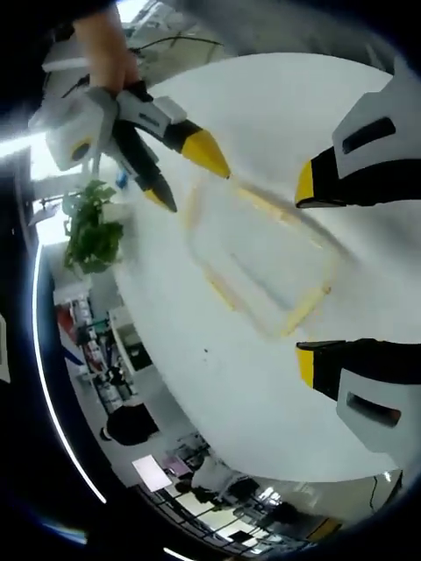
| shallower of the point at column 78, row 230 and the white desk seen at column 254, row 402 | the white desk seen at column 254, row 402 |
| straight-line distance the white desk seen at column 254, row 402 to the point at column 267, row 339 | 17.1cm |
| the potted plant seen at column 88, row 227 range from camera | 51.6cm |
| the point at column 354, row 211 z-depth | 13.2cm |
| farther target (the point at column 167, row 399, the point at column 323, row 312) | the point at column 167, row 399 |
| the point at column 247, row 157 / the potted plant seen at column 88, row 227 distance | 55.5cm |
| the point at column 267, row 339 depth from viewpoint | 25.5cm |
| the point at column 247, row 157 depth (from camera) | 21.2cm |
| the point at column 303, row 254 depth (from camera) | 19.0cm |
